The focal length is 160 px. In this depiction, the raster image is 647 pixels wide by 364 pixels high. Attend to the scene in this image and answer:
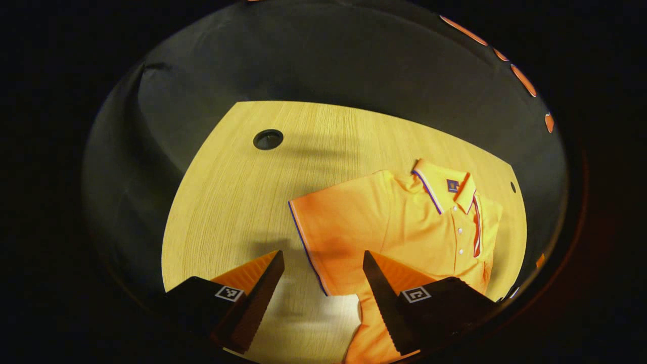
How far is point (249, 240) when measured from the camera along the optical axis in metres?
0.188

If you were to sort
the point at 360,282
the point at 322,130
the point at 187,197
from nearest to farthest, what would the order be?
1. the point at 360,282
2. the point at 187,197
3. the point at 322,130

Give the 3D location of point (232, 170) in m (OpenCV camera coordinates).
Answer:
(-0.153, -0.027, 0.241)

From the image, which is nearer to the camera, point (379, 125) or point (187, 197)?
point (187, 197)

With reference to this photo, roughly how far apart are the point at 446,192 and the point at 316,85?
371 mm

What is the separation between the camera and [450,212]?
227 mm

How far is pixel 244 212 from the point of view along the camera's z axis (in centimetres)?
20.9

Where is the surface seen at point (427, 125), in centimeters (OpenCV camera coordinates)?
(30.1, -19.4, 36.7)

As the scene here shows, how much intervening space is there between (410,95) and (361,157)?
0.743 ft

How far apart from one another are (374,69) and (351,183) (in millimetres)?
274

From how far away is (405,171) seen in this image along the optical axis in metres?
0.273

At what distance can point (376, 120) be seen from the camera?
0.349 meters

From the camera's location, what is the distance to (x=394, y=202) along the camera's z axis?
0.768 ft

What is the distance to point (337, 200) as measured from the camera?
0.230 m

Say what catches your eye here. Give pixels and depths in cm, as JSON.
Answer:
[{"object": "desk", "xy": [238, 187], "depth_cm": 22.7}, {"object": "orange polo shirt", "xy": [404, 222], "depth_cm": 21.7}]

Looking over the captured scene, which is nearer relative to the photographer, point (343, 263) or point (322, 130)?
point (343, 263)

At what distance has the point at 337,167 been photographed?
0.860 feet

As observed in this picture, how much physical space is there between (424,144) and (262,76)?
0.421 m
